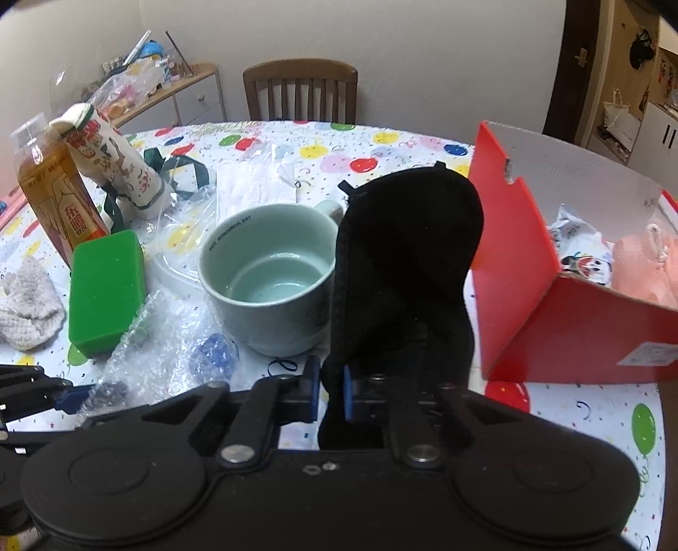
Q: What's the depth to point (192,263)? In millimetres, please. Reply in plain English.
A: The depth at point (192,263) is 264mm.
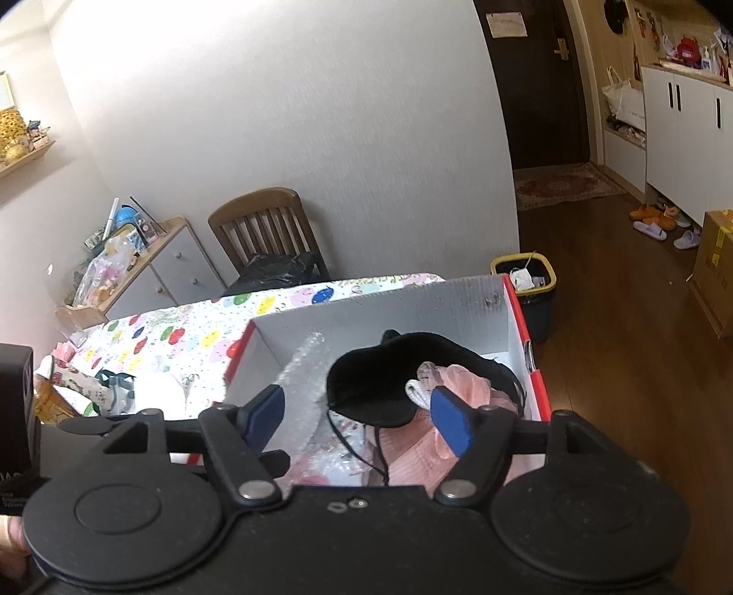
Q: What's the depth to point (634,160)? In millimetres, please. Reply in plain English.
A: The depth at point (634,160) is 1518mm.
